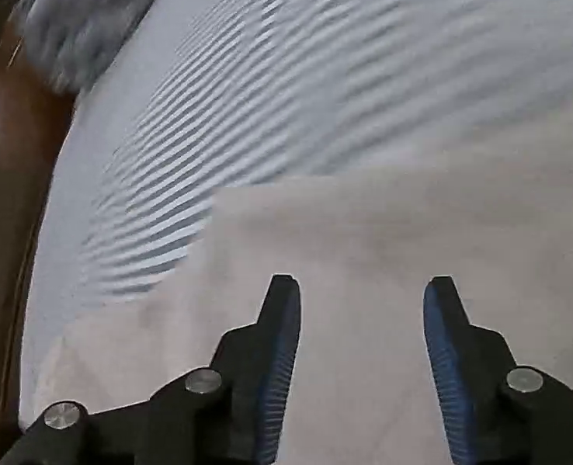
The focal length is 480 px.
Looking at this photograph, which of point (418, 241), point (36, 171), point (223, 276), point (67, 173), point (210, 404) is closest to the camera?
point (210, 404)

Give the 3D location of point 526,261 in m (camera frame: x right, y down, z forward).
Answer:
(0.077, 0.011, 0.140)

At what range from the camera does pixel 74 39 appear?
1068 millimetres

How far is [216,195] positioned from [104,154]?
492 millimetres

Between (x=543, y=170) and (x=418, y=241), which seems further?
(x=418, y=241)

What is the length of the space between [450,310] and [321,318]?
0.402 ft

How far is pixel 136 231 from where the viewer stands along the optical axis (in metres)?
0.47

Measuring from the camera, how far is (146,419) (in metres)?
0.07

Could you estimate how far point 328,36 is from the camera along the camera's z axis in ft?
0.92

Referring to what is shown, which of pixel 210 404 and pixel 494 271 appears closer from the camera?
pixel 210 404

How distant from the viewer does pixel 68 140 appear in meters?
1.28

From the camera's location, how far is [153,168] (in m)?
0.48

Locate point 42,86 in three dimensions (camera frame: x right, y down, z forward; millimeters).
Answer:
(-810, -437, 1349)

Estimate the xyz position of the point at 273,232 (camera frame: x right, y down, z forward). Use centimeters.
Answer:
(-0.7, 0.0, 26.0)

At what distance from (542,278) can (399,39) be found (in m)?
0.15

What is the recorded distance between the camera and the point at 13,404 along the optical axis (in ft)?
3.46

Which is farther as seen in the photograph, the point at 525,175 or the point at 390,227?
the point at 390,227

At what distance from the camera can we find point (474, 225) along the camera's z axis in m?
0.16

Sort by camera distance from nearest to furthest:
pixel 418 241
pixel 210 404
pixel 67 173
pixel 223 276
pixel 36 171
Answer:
pixel 210 404 → pixel 418 241 → pixel 223 276 → pixel 67 173 → pixel 36 171

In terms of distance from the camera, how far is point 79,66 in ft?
3.76

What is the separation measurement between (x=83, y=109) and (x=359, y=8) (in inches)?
45.86

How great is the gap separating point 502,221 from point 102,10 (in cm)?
110.1

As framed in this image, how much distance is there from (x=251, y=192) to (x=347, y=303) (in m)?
0.11
